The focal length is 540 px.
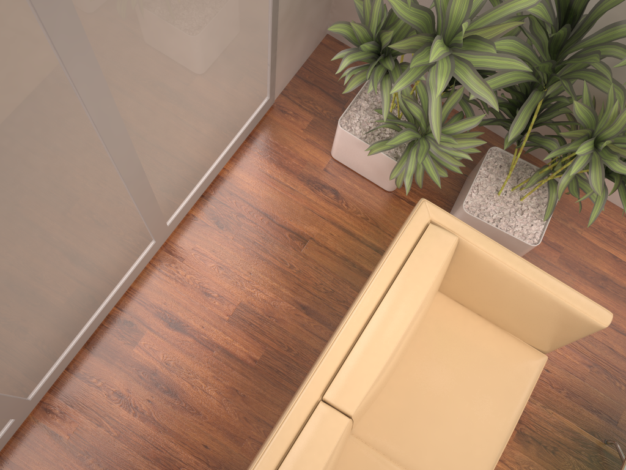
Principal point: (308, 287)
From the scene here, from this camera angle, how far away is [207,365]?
8.72 ft

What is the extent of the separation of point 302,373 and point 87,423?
104 cm

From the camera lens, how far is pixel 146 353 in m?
2.65

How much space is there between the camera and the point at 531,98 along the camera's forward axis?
2.03m

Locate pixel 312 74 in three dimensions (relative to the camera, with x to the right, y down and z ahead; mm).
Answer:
(19, -1254, 3178)

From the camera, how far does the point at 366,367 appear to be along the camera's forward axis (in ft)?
6.18

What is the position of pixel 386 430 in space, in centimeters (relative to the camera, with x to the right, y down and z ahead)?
(32, 60, 225)

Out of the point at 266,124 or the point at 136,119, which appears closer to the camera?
the point at 136,119

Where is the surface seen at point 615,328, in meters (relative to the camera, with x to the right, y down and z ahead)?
(1.65, 0.22, 2.90)

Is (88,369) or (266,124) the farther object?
(266,124)

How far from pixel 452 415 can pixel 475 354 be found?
292mm

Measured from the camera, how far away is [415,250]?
2.04 metres

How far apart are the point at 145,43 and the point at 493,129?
2.17 metres

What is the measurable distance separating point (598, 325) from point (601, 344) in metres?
0.94

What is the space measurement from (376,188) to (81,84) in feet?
5.90

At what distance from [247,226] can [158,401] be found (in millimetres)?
999

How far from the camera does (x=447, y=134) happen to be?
7.71ft

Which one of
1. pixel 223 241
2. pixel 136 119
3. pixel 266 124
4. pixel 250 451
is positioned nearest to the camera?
pixel 136 119

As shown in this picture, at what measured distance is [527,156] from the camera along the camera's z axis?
3.15 meters

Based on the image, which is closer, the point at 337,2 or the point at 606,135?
the point at 606,135

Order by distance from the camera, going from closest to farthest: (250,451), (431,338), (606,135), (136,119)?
1. (606,135)
2. (136,119)
3. (431,338)
4. (250,451)

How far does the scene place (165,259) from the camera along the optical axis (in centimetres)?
279

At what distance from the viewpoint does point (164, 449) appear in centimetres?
253
